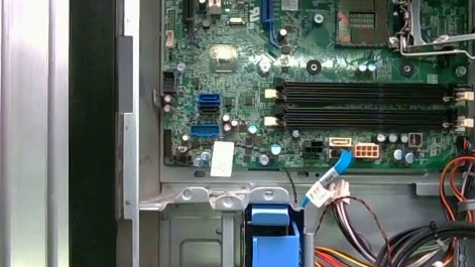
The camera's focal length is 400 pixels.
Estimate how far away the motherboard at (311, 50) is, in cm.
31.6
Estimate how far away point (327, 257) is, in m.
0.274
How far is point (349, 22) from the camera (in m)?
0.315
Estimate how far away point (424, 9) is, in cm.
31.3
